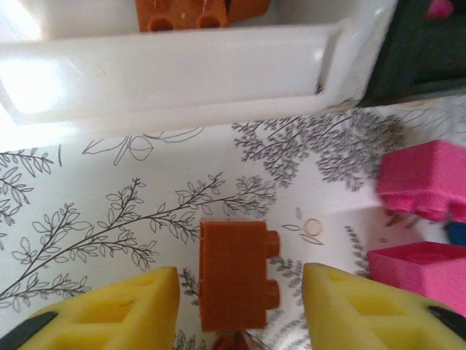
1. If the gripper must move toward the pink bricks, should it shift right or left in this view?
Right.
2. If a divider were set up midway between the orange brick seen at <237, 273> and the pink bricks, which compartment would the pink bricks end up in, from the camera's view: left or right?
Right.
